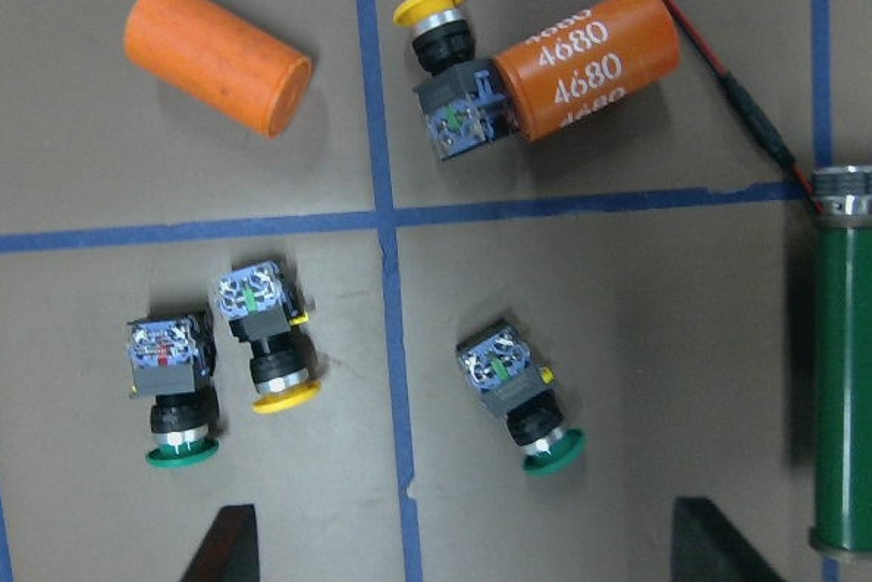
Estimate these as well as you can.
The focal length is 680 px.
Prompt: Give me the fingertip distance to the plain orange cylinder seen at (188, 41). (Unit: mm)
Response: 261

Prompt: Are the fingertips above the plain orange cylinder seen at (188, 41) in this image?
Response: no

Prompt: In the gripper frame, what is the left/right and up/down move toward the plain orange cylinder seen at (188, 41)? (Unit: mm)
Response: left: 117 / up: 148

